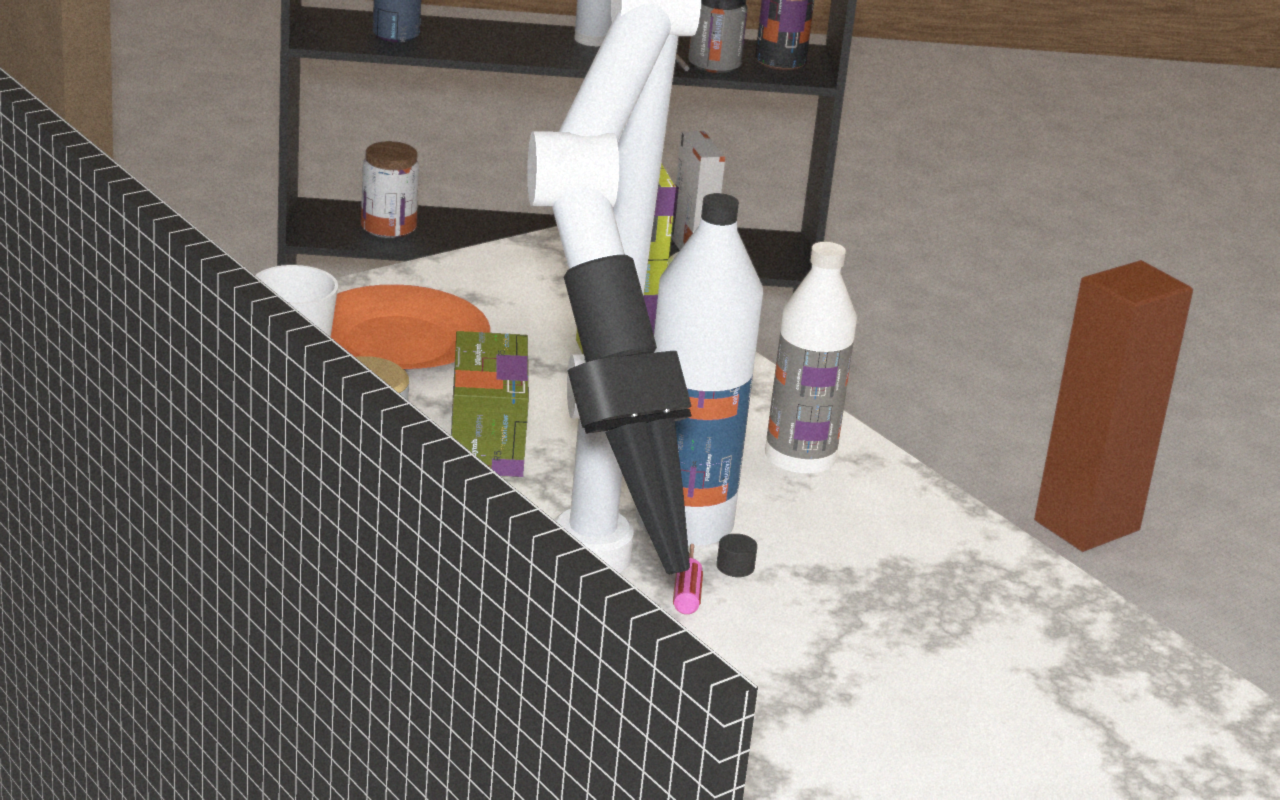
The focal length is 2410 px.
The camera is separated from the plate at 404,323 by 241 centimeters.
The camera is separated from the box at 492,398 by 214 centimeters.
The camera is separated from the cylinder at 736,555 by 206 centimeters.
